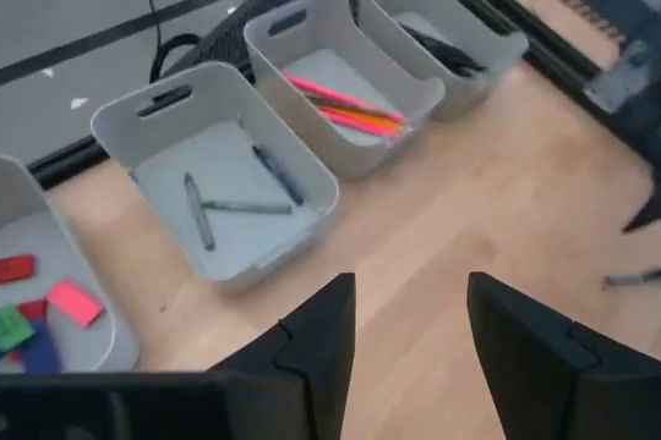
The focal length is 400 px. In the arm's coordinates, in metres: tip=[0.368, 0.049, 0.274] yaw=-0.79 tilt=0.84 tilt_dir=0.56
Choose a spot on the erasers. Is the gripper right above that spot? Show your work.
Erasers: at (38, 314)
Spot straight below the gripper: (315, 381)
Offset right in the picture ~ -0.234 m
Offset up in the picture ~ 0.046 m
Picture right, in the arm's axes = (cos(yaw), sin(yaw)) = (cos(-0.79), sin(-0.79)) = (0.704, -0.710)
Picture up, in the arm's axes = (-sin(yaw), cos(yaw)) = (0.710, 0.704)
Move = offset right * picture right + offset up * picture up = -0.234 * (0.704, -0.710) + 0.046 * (0.710, 0.704) = (-0.132, 0.199) m
Target = tip + move = (0.368, 0.049) + (-0.132, 0.199) = (0.236, 0.248) m
Distance to move = sqrt((-0.132)**2 + 0.199**2) = 0.239 m
Lined up (within 0.02 m)? 0.239 >= 0.02, so no
